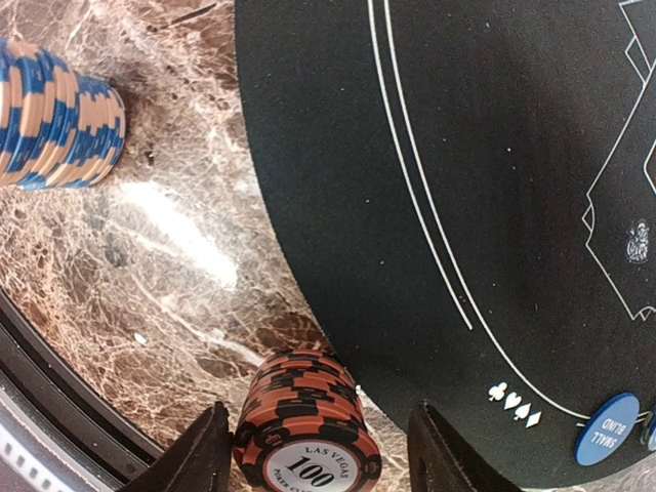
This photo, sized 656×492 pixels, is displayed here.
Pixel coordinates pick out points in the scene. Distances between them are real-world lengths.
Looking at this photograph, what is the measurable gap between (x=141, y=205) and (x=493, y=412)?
0.160 meters

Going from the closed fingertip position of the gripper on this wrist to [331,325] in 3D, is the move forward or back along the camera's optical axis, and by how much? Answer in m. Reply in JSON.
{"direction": "forward", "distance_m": 0.023}

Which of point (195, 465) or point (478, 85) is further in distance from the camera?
point (478, 85)

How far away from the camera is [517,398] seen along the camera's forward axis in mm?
125

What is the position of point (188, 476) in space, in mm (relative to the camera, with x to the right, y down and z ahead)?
(-28, 49, 60)

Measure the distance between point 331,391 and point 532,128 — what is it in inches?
4.36

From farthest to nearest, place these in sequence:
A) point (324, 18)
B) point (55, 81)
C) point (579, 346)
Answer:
point (579, 346) > point (324, 18) > point (55, 81)

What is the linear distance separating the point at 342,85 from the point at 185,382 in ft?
0.396

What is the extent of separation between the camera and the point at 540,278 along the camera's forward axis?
0.115m

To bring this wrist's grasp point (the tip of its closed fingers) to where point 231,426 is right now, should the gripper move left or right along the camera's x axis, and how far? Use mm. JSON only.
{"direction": "left", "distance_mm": 36}

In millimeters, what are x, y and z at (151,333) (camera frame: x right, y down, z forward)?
(-63, 32, 119)

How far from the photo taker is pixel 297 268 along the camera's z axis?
11.3 centimetres

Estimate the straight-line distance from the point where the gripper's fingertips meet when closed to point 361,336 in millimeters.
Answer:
35

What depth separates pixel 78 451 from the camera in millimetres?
130

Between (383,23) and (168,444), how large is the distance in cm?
18.6

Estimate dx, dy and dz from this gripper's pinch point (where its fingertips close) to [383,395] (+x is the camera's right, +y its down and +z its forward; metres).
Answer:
(0.024, 0.004, 0.029)

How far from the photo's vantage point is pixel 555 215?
0.361 ft

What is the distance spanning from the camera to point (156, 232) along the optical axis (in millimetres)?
112

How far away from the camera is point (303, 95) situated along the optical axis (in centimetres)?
10.2

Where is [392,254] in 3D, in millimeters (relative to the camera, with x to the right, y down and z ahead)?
(24, 3, 112)

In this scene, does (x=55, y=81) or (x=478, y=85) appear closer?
(x=55, y=81)

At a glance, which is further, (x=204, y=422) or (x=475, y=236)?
(x=475, y=236)

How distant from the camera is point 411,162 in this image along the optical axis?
0.350 feet

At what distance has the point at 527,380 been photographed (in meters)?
0.123

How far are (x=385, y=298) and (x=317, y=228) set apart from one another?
0.033m

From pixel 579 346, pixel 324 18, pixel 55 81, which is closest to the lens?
pixel 55 81

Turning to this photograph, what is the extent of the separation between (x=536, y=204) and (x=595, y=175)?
0.033 meters
